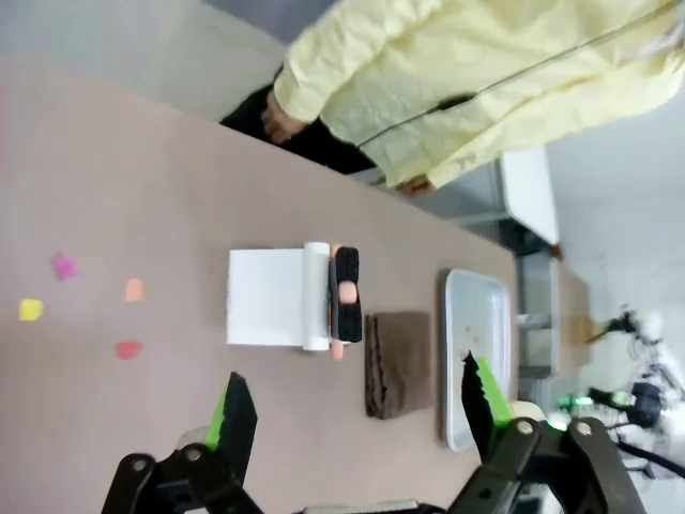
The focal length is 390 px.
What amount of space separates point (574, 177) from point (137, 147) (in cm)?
371.1

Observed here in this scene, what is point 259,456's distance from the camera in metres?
0.413

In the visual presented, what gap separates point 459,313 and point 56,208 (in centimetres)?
72.5

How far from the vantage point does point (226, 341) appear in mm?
400

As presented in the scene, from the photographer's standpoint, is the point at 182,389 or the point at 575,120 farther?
the point at 575,120

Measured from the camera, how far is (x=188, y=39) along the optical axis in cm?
125.6

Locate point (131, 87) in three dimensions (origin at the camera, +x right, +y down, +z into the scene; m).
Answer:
(-0.769, -0.669, 1.097)

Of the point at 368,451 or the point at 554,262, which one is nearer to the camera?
the point at 368,451

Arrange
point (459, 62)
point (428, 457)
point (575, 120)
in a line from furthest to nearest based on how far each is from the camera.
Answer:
point (428, 457) → point (575, 120) → point (459, 62)

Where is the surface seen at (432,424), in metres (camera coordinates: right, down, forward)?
(0.157, 0.277, 0.679)

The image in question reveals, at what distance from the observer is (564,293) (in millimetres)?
2050

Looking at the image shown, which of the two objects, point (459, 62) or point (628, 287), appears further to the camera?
point (628, 287)

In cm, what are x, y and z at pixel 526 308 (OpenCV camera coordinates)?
(176.8, 32.0, 358.4)

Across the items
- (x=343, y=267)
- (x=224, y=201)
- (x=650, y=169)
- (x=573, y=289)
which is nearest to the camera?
(x=343, y=267)

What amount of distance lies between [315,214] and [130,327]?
28.1 cm

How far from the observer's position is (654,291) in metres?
2.749

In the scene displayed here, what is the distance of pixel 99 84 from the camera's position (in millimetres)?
300

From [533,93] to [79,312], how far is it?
64.6cm

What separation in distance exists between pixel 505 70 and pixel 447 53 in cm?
8.9

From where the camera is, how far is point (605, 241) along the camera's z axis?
125.71 inches

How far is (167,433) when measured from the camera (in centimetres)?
33.8

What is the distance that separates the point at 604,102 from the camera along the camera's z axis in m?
0.470

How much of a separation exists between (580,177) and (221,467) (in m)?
3.847
